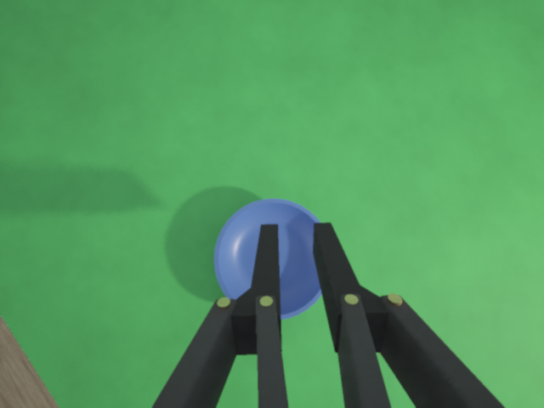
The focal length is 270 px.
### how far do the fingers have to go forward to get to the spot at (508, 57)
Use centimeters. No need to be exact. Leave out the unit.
17

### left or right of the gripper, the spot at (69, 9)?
left

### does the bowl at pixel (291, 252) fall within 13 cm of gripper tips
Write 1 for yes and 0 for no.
1

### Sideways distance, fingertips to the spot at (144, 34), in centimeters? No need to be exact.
left by 12

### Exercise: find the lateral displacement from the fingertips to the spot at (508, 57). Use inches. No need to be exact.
right by 8

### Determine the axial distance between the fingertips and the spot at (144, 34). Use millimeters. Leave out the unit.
137

